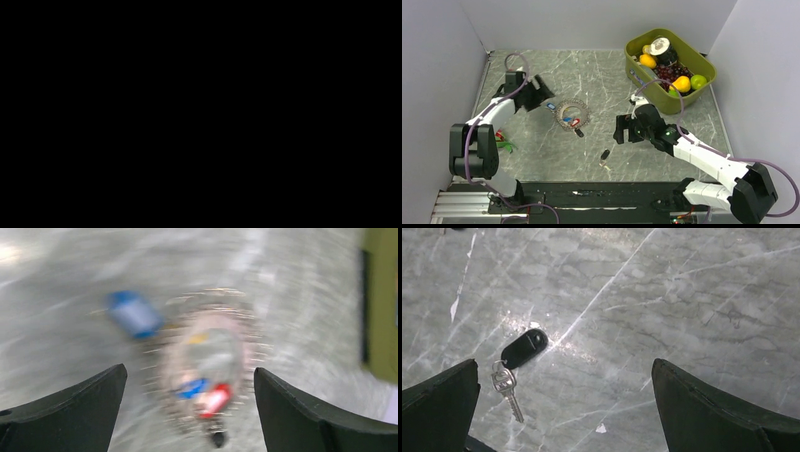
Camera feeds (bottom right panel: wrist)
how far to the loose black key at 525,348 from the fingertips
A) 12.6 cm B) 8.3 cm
A
